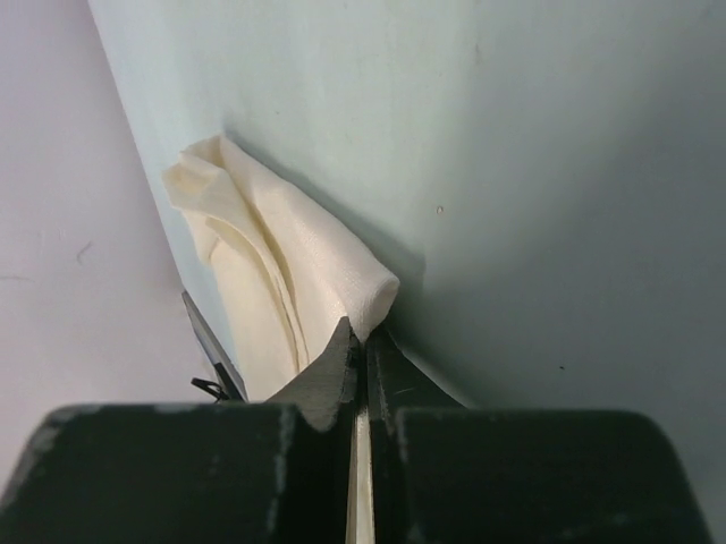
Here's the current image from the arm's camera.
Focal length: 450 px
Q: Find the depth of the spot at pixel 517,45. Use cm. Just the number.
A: 7.3
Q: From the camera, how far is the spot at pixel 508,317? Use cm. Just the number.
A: 9.8
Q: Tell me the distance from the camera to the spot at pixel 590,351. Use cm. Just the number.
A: 8.2
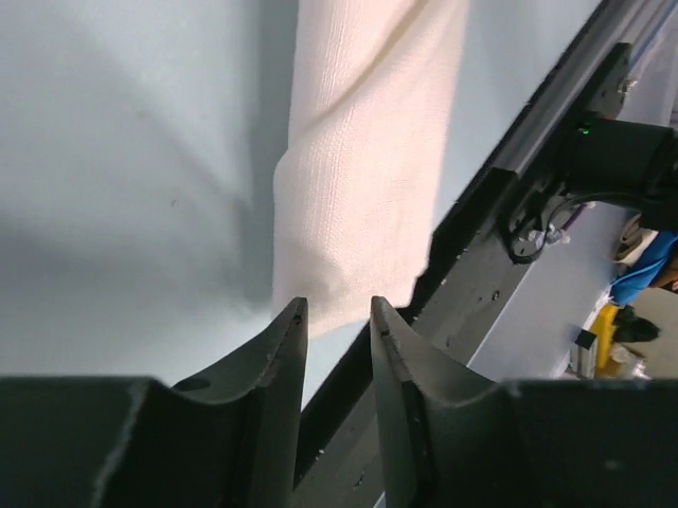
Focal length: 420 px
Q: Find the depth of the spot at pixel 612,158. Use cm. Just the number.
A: 29.9
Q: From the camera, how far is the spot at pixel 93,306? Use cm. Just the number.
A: 12.8
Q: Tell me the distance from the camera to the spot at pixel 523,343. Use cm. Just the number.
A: 48.1
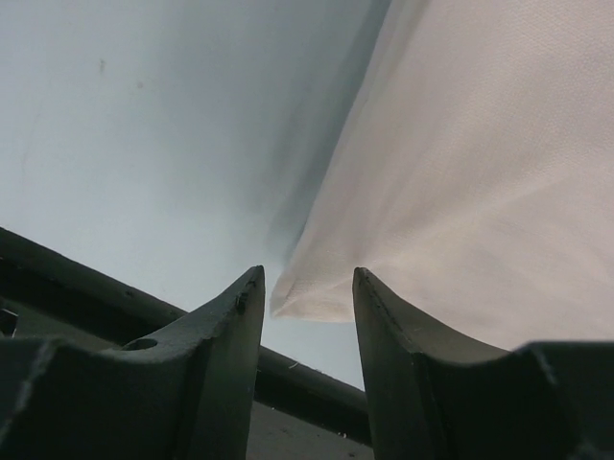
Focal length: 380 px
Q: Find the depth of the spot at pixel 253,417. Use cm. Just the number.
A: 24.3
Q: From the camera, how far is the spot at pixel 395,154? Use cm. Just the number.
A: 16.0
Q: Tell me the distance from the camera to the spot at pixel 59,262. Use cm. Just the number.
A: 19.1
